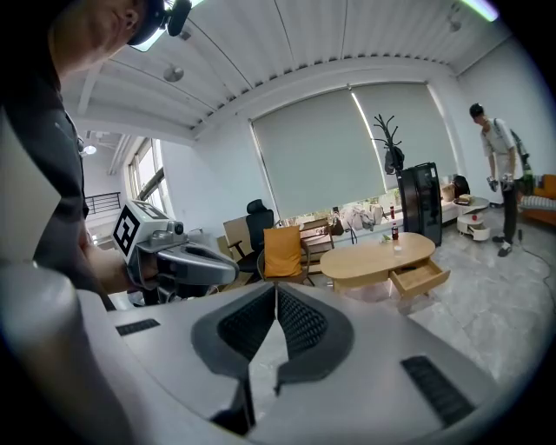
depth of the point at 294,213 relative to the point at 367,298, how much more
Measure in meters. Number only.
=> 1.10
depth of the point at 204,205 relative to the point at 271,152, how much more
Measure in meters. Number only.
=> 0.34
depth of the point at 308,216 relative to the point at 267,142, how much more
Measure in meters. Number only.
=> 0.36
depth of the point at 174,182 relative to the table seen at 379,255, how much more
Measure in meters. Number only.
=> 1.60
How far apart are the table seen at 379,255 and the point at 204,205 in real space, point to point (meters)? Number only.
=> 2.71
